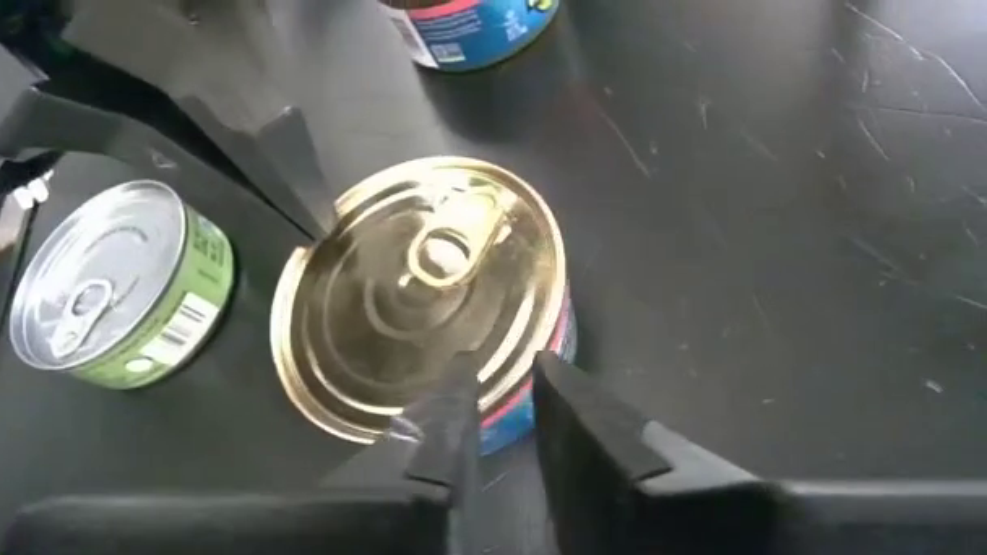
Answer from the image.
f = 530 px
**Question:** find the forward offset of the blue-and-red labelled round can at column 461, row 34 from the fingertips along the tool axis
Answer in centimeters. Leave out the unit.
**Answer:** 15.1

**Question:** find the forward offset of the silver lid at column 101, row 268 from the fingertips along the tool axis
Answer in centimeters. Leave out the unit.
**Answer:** 10.8

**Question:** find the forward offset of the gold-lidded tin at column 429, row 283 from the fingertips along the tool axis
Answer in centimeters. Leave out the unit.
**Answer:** 4.0

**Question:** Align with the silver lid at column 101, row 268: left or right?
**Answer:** left

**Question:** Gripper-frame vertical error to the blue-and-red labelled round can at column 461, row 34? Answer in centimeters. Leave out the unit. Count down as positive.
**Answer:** -7.8

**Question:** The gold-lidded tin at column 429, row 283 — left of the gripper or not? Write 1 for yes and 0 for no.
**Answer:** 1

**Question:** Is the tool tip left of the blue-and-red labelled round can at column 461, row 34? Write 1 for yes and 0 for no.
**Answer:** 0

